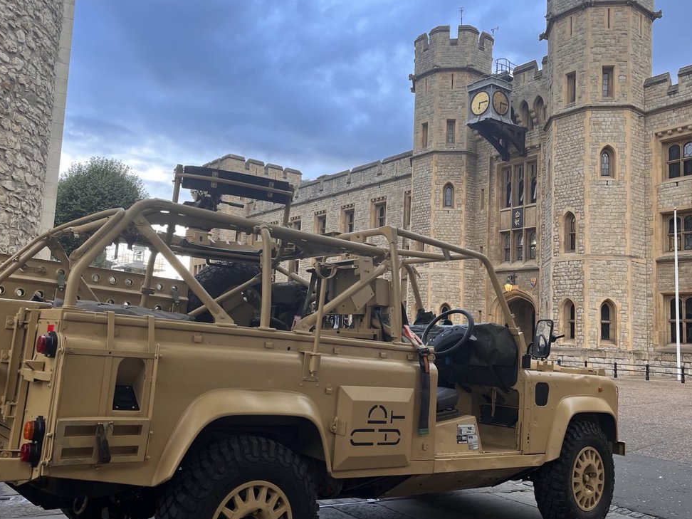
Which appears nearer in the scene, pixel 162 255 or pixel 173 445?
pixel 173 445

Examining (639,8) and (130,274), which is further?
(639,8)

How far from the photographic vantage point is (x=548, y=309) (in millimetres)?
26773

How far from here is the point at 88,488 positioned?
10.0ft

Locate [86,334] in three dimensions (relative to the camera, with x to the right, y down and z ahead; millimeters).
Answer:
(-1199, 349, 2931)

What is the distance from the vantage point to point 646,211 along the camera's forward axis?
26.1 m

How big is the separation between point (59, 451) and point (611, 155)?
87.6ft

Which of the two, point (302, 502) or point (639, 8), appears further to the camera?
point (639, 8)

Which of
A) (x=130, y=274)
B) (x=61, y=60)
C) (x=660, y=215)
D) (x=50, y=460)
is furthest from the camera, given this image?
(x=660, y=215)

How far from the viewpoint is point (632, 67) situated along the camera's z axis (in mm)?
26011

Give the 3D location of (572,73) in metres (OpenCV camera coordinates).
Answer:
(9.51, -7.79, 26.89)

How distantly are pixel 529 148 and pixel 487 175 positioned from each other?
2.66 meters

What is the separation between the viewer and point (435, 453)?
4.25 metres

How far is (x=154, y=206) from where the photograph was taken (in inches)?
136

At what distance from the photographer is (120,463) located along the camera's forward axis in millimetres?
2964

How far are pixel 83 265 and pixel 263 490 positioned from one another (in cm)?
147

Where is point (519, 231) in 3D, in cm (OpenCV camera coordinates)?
(845, -135, 3125)

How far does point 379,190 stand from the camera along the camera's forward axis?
1544 inches

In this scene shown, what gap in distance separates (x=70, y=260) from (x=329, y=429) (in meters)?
2.06

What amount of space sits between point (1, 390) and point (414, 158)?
32.6 metres

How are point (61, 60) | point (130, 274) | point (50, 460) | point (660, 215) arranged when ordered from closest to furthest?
point (50, 460)
point (130, 274)
point (61, 60)
point (660, 215)

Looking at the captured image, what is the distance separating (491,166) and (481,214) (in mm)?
2465

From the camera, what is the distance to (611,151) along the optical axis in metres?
26.0
